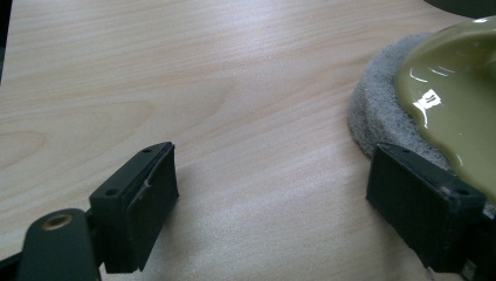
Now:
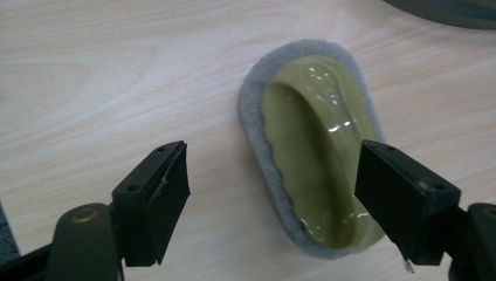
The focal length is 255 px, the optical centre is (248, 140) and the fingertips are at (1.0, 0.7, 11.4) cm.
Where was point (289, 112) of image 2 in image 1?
[458, 93]
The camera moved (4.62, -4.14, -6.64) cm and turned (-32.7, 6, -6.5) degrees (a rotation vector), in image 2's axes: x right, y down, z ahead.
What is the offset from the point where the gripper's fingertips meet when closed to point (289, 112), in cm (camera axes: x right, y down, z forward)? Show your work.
Match in image 1: (458, 93)
Lens distortion: small
Corrected for the turn = (458, 93) rotated by (32.7, -6, 6.5) degrees = (481, -51)
Disparity in x = 481 - 289 = 192 px
Pixels from centre = 481 - 248 = 233 px
Depth = (focal length * move right - pixels from centre * move ahead) / disparity = (255 * 4.62 - 233 * (-6.64)) / 192 = (1178.1 - (-1547.12)) / 192 = 2725.22 / 192 = 14.2 cm
Right of the camera = (x - centre x) * depth / focal length = (289 - 248) * 14.2 / 255 = 2.3 cm
Down from the camera = (y - centre y) * depth / focal length = (112 - 140) * 14.2 / 255 = -1.6 cm
From the fingertips = (right, down, depth) - fingertips = (2.3, -1.6, 14.2) - (1.0, 0.7, 11.4) = (1.3, -2.3, 2.8) cm
Would the fingertips close on that exact spot? no
